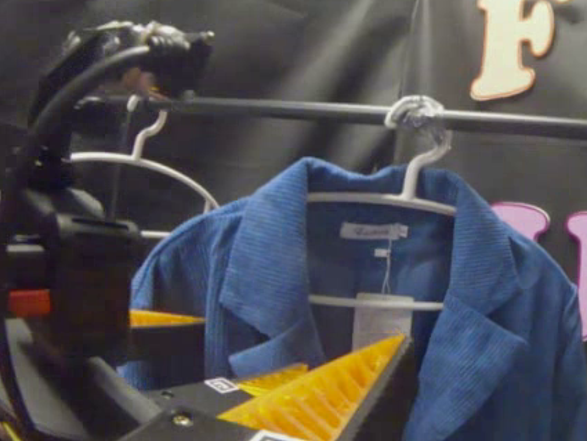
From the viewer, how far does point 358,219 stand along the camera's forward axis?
1.109ft

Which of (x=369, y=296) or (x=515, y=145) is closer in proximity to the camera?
(x=369, y=296)

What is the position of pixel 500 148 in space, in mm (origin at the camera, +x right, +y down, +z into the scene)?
(422, -167, 815)

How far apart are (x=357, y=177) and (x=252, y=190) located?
604 millimetres

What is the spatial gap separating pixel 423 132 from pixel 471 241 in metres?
0.11

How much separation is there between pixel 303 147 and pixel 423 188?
2.064 ft

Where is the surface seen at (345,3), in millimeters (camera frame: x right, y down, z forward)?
(85, -609, 1001)

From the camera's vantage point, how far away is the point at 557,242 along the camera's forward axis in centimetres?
68.5

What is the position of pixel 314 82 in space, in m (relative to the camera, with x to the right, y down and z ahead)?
(0.032, -0.347, 0.970)

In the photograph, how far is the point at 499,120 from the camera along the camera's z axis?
305mm

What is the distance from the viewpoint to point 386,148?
3.513 ft

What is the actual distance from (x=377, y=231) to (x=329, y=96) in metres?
0.73

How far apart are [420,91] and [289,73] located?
13.82 inches

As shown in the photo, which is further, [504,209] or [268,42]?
[268,42]

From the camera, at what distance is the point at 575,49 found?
66.8cm

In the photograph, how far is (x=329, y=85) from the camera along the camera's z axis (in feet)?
3.24

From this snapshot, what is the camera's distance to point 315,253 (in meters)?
0.34

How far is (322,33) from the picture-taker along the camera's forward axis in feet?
3.19

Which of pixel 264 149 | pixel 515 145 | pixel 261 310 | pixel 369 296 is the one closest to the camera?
pixel 261 310

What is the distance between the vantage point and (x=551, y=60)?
713 mm

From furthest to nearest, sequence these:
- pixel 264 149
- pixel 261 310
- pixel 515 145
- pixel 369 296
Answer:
pixel 264 149, pixel 515 145, pixel 369 296, pixel 261 310

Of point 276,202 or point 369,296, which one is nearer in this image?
point 276,202

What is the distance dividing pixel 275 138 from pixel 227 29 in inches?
11.49
